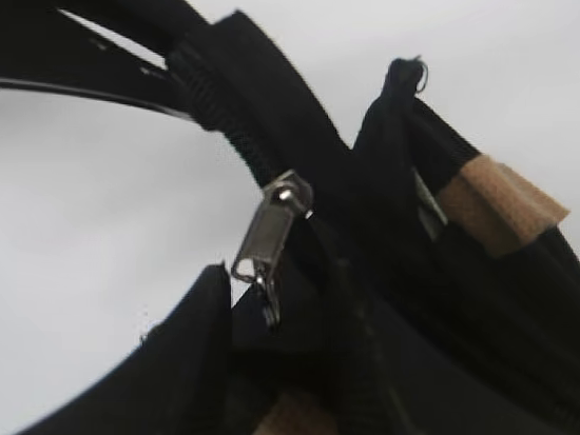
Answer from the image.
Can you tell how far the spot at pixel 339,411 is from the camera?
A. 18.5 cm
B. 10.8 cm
B.
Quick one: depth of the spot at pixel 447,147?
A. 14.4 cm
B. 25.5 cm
A.
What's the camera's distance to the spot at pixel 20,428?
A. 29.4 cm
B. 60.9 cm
A.
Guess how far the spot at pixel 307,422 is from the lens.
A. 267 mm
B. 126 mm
B.
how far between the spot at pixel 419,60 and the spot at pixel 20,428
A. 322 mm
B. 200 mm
A.
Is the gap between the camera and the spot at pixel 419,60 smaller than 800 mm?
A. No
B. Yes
B.
